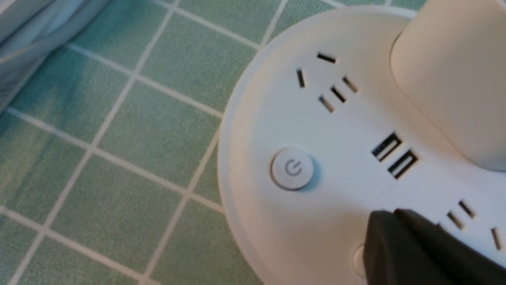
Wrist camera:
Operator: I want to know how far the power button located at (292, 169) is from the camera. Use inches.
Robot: 5.1
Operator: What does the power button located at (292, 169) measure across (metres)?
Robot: 0.015
